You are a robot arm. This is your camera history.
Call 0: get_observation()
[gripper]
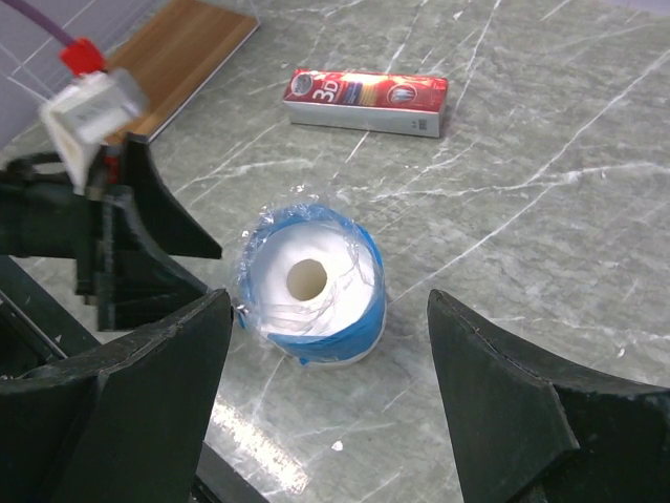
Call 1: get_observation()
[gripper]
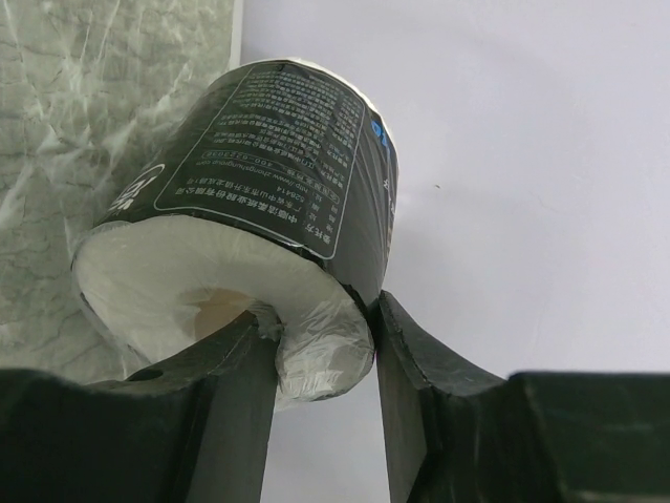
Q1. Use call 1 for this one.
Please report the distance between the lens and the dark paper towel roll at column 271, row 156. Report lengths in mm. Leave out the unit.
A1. 119

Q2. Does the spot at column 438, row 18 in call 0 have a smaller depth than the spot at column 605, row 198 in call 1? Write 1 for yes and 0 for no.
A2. 0

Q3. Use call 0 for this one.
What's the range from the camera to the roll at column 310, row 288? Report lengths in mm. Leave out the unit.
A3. 327

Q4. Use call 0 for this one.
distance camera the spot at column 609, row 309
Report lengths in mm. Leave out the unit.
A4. 371

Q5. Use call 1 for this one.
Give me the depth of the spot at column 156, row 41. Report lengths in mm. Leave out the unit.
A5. 179

